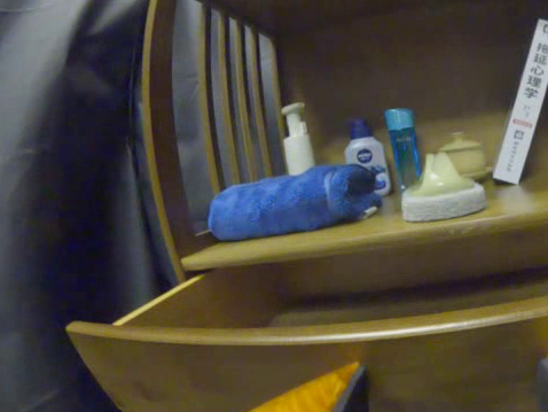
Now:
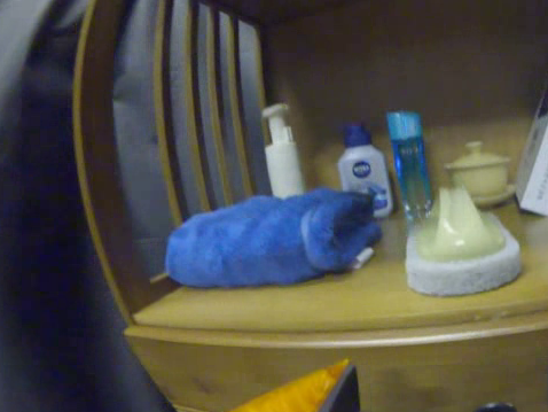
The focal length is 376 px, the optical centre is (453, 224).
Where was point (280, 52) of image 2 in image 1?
[292, 61]
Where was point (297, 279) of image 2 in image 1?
[319, 225]
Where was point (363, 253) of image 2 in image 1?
[370, 209]
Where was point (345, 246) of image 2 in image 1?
[356, 201]
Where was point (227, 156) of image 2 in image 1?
[253, 145]
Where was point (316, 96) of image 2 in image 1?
[324, 98]
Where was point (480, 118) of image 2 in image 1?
[464, 114]
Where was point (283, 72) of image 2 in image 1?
[295, 78]
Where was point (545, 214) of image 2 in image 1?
[514, 182]
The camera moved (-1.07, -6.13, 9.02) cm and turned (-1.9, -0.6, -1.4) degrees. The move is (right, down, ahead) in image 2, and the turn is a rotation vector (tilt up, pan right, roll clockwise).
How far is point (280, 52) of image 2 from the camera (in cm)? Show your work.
In image 1: (292, 61)
Lens distortion: too large to triangulate
Estimated depth ~ 47.8 cm
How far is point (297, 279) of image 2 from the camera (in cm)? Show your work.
In image 1: (319, 225)
Lens distortion: too large to triangulate
Estimated depth ~ 26.1 cm
